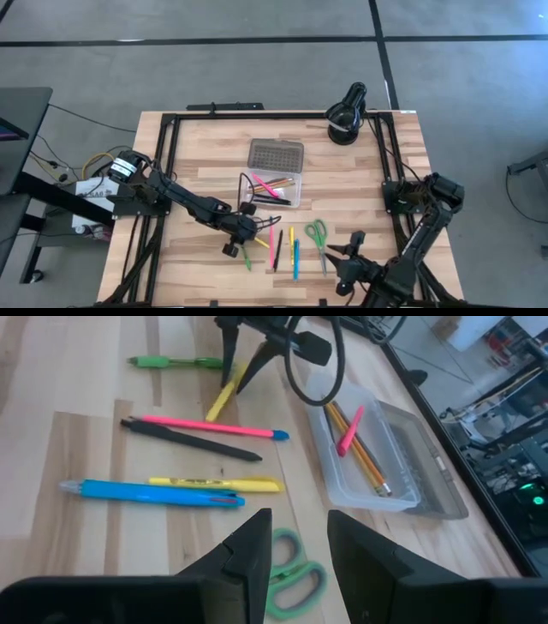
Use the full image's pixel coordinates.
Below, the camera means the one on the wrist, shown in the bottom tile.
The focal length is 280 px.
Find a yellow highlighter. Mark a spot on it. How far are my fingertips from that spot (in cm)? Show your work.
Where the fingertips would meet: at (302, 519), depth ~ 10.9 cm
Yellow highlighter: at (214, 483), depth ~ 26.4 cm
Forward = object depth - fingertip depth = 26.4 - 10.9 = 15.5 cm
Right of the fingertips ~ -6.8 cm
Down from the fingertips ~ -0.8 cm
Total distance = sqrt(forward**2 + right**2 + down**2) = sqrt(15.5**2 + (-6.8)**2 + (-0.8)**2) = 16.9 cm
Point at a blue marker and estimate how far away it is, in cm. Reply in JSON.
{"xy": [154, 494], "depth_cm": 22.9}
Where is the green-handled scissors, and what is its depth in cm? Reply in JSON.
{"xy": [295, 572], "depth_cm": 25.8}
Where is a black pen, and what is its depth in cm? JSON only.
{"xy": [193, 440], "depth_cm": 28.0}
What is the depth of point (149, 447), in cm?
26.0
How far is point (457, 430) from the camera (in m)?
3.084
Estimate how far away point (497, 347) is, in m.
4.220
